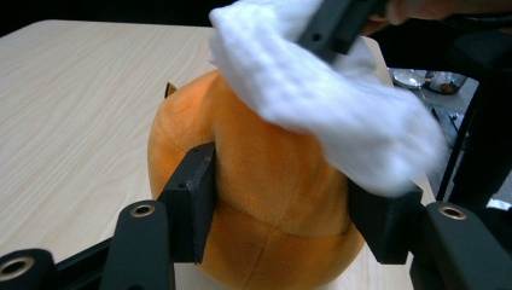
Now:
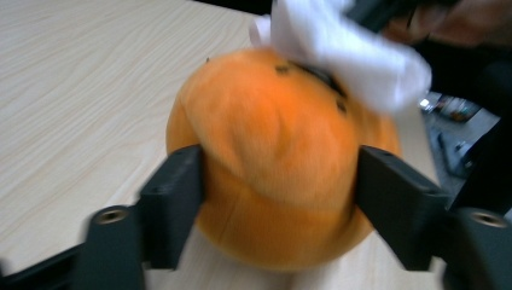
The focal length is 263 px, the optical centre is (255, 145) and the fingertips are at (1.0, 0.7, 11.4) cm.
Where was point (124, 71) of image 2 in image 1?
[101, 108]
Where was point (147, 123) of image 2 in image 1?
[128, 157]
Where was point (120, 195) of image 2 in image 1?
[107, 234]
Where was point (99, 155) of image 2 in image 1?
[84, 196]
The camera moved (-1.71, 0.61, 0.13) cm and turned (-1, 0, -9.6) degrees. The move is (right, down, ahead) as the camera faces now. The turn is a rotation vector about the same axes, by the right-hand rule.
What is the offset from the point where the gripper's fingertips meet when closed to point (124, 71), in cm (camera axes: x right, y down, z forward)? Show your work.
Match in image 1: (101, 108)
Lens distortion: small
Without the rotation = (101, 108) rotated by (1, 0, 9.6) degrees = (109, 78)
Parallax in x = 109 - 124 = -15 px
Pixels from centre = 109 - 255 = -146 px
Depth = (focal length * move right - pixels from centre * move ahead) / parallax = (263 * (-1.71) - (-146) * 0.13) / (-15) = (-449.73 - (-18.98)) / (-15) = -430.75 / (-15) = 28.7 cm
Right of the camera = (x - centre x) * depth / focal length = (124 - 255) * 28.7 / 263 = -14.3 cm
Down from the camera = (y - centre y) * depth / focal length = (71 - 145) * 28.7 / 263 = -8.1 cm
Offset = (right, down, depth) - fingertips = (-14.3, -8.1, 28.7) - (1.0, 0.7, 11.4) = (-15.3, -8.8, 17.3) cm
Would the fingertips close on that exact spot? no
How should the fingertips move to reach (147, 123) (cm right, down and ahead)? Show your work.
Match in image 1: (128, 157)
Lens distortion: small
Without the rotation = (128, 157) rotated by (1, 0, 9.6) degrees = (128, 131)
Parallax in x = 128 - 147 = -19 px
Pixels from centre = 128 - 255 = -127 px
Depth = (focal length * move right - pixels from centre * move ahead) / parallax = (263 * (-1.71) - (-127) * 0.13) / (-19) = (-449.73 - (-16.51)) / (-19) = -433.22 / (-19) = 22.8 cm
Right of the camera = (x - centre x) * depth / focal length = (147 - 255) * 22.8 / 263 = -9.4 cm
Down from the camera = (y - centre y) * depth / focal length = (123 - 145) * 22.8 / 263 = -1.9 cm
Offset = (right, down, depth) - fingertips = (-9.4, -1.9, 22.8) - (1.0, 0.7, 11.4) = (-10.4, -2.6, 11.4) cm
Would the fingertips close on that exact spot? no
